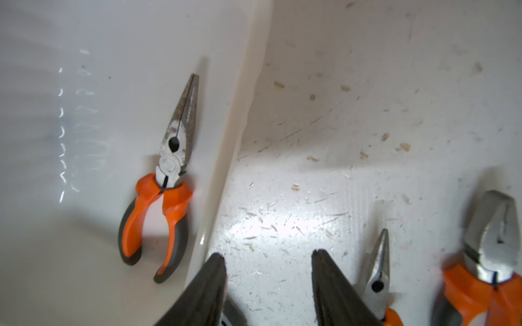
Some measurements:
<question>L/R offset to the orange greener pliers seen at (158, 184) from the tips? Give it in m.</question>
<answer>0.080 meters to the left</answer>
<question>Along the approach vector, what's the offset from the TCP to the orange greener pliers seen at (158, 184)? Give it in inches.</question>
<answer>2.1 inches</answer>
